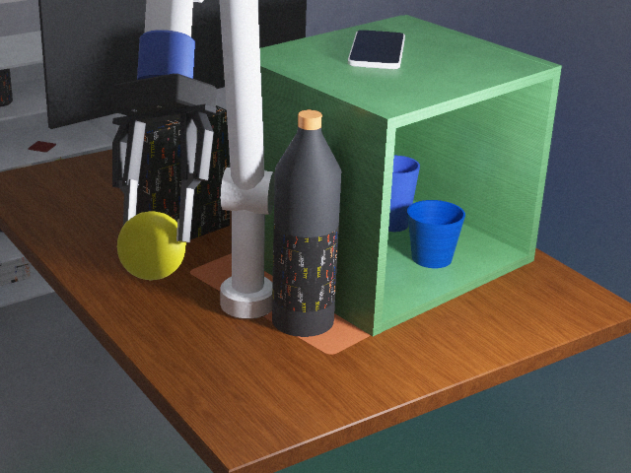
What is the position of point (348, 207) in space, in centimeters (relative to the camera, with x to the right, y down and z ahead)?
(4.5, -3.9, 151.1)

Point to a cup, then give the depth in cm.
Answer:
(431, 237), 166.6 cm

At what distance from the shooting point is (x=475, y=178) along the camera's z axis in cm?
178.8

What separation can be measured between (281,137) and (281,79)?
0.085m

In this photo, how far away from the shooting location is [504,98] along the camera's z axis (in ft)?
5.561

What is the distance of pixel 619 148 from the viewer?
14.492ft

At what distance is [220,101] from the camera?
2.940m

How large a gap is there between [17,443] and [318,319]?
1.373 metres

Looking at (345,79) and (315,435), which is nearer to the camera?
(315,435)

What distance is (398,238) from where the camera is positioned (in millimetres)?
1782

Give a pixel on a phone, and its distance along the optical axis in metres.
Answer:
[377, 49], 1.627 metres

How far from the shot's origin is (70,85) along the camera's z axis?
1786 millimetres

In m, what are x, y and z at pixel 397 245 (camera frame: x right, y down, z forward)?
(0.130, 0.015, 1.761)

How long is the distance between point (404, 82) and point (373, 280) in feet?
0.900

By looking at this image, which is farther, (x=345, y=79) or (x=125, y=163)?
(x=345, y=79)

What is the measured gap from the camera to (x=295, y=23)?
204.9 cm

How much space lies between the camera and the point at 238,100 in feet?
4.608

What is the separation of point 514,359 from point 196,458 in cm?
128.8

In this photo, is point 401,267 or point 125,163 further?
point 401,267
